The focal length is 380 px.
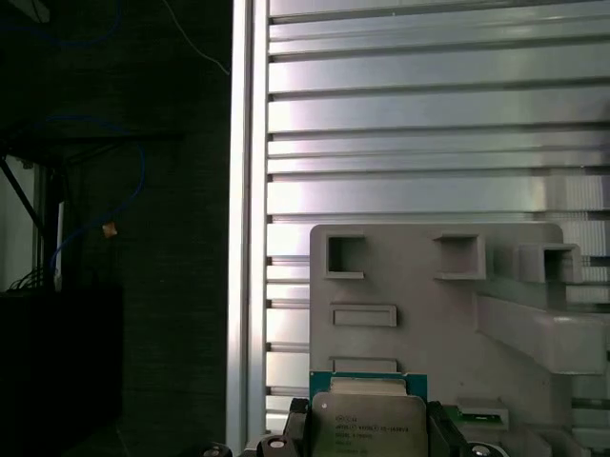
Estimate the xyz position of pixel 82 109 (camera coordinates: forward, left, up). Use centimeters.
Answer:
(139.4, 83.3, 46.4)

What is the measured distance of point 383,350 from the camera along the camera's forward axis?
1.107 ft

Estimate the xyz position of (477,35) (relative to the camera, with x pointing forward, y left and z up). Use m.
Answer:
(0.346, -0.159, 0.184)

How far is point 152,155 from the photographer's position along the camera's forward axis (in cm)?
135.6

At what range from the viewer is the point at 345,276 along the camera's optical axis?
0.322m

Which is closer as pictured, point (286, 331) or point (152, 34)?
point (286, 331)

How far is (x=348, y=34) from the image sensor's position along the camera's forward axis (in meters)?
0.361

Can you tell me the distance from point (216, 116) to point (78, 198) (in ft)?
1.943

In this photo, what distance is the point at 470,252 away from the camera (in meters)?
0.319

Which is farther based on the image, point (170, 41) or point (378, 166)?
point (170, 41)

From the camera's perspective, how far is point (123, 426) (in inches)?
52.36

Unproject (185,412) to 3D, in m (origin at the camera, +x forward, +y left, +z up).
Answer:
(1.307, 0.419, -0.624)

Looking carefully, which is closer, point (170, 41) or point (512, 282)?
point (512, 282)

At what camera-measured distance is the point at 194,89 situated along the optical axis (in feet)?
4.439

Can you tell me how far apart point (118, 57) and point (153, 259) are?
76.6 cm

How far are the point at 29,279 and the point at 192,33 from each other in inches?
40.84

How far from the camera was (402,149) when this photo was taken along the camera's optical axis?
0.350m

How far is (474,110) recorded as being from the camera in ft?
1.127

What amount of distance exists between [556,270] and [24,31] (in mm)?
1889

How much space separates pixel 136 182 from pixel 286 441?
4.587 feet

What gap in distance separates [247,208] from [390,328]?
17.3 cm
